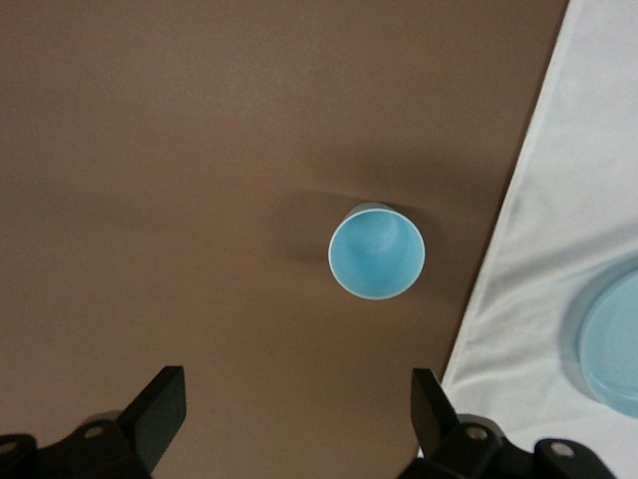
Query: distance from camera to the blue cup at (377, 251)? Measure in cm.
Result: 39.0
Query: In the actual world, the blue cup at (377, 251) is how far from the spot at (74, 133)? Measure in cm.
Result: 32.5
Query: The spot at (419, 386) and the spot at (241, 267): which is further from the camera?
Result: spot at (241, 267)
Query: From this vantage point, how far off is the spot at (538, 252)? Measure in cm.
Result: 38.5
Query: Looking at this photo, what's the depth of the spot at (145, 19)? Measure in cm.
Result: 34.9
